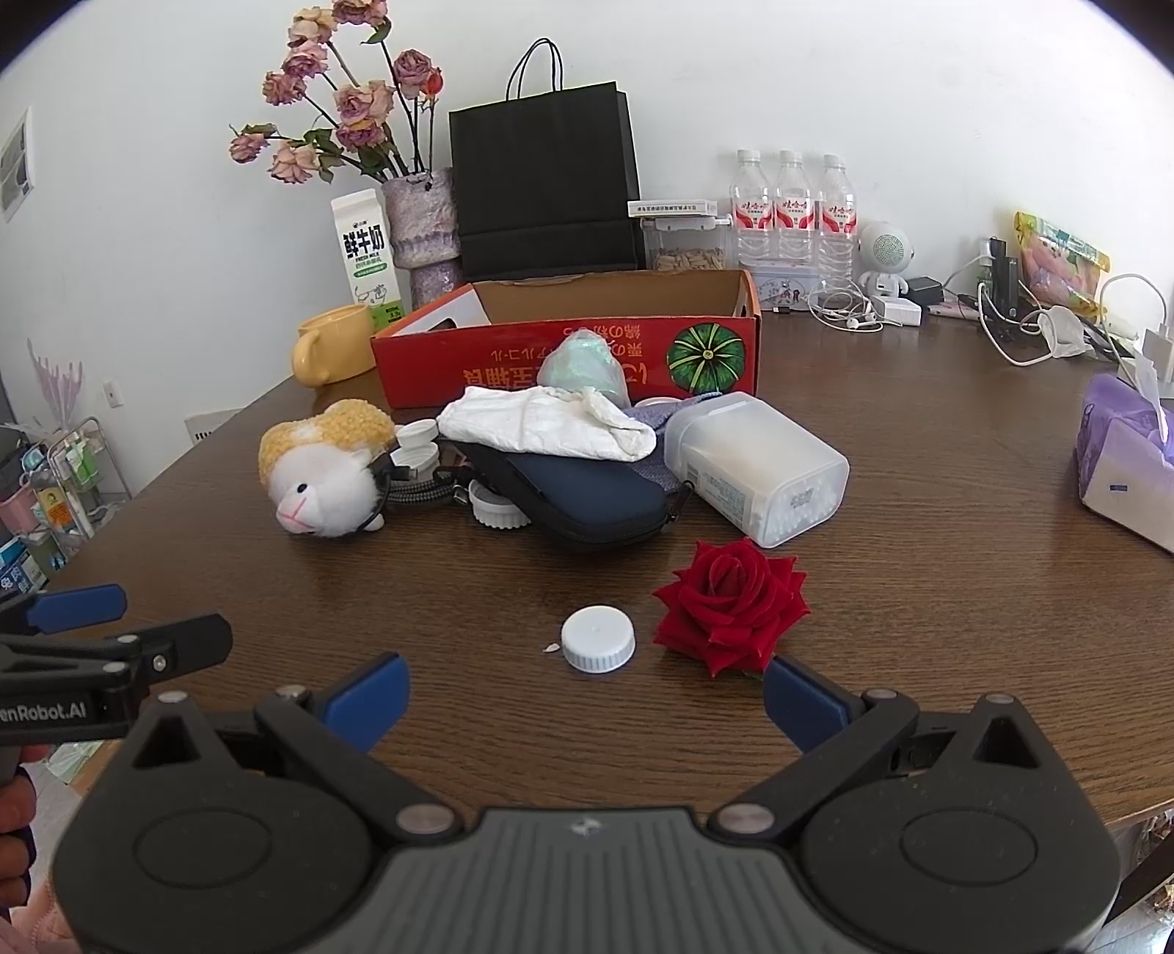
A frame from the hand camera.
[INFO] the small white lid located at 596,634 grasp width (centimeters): 2.8
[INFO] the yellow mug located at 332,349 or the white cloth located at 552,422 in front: white cloth
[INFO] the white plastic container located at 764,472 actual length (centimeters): 9.3
